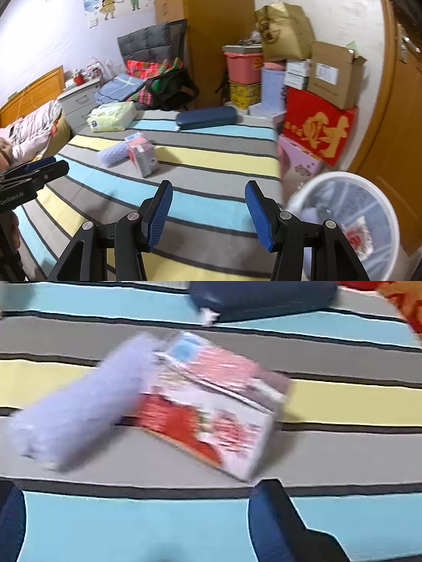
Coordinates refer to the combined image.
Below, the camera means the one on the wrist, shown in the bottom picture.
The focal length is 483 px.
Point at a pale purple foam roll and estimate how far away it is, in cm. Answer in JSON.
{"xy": [80, 403], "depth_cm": 24.3}
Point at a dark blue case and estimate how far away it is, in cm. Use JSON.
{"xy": [261, 289], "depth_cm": 37.8}
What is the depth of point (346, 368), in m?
0.345
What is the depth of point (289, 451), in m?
0.271
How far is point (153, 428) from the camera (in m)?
0.263
